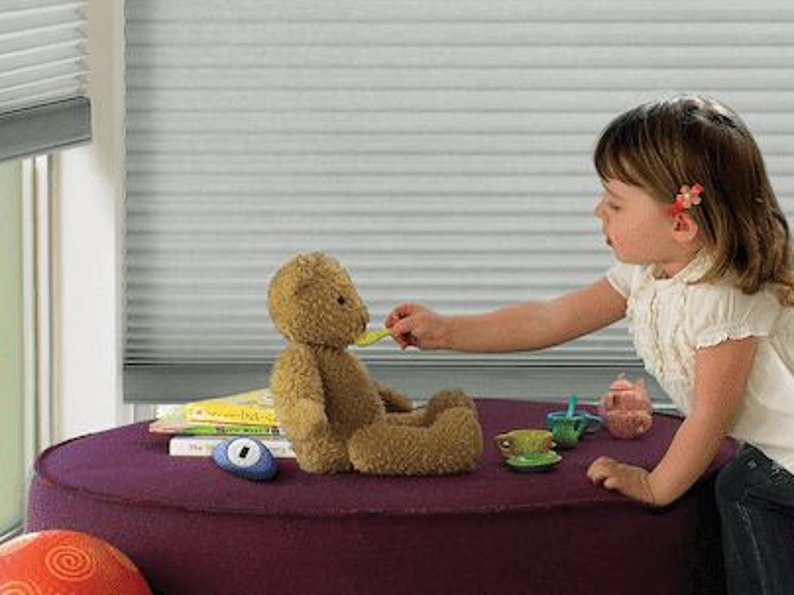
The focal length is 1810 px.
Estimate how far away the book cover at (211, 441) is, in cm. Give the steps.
Edges: (169, 446), (291, 447)
Actual size ≈ 18.8 cm
Apparent size = √((291 - 169)² + (447 - 446)²) = 122 px
Depth = focal length × actual size / apparent size = 1810 × 18.8 / 122 = 278.9 cm
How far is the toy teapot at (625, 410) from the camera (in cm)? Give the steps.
Edges: (623, 373), (623, 438)
Actual size ≈ 10.8 cm
Apparent size = 438 - 373 = 65 px
Depth = focal length × actual size / apparent size = 1810 × 10.8 / 65 = 300.7 cm
